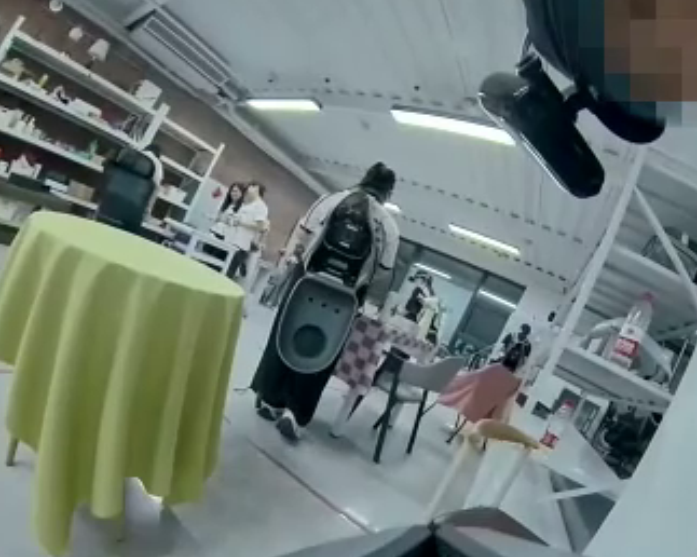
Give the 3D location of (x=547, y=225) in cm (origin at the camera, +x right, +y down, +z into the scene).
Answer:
(268.7, -87.1, 404.5)

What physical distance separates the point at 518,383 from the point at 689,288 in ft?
6.773

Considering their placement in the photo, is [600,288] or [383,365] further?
[383,365]

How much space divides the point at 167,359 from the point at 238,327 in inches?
10.13

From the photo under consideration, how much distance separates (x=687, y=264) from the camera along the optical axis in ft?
2.803

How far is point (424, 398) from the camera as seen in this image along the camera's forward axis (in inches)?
82.82

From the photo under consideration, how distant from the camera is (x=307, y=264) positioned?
1.752 metres

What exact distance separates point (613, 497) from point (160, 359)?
4.713 ft

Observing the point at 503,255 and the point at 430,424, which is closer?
the point at 430,424

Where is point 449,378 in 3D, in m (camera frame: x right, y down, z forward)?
(0.613, 0.604, 1.835)

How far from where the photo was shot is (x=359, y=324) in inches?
77.74

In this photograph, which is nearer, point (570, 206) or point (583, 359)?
point (583, 359)

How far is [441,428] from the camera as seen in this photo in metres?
2.941

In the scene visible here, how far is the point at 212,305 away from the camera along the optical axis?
0.762 m

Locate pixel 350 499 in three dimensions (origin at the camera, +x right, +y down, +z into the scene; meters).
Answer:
(-0.033, 0.973, 1.230)

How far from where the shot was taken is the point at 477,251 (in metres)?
5.064

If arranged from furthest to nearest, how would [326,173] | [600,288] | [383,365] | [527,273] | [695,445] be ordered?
[326,173]
[527,273]
[383,365]
[600,288]
[695,445]

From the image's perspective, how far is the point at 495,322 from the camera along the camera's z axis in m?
4.654

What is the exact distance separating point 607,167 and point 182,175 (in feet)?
18.034

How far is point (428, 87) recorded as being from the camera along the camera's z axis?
120.61 inches

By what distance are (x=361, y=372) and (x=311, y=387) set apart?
0.997 ft

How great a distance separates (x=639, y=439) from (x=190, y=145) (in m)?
7.509

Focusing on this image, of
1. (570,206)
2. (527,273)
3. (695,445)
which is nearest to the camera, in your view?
(695,445)
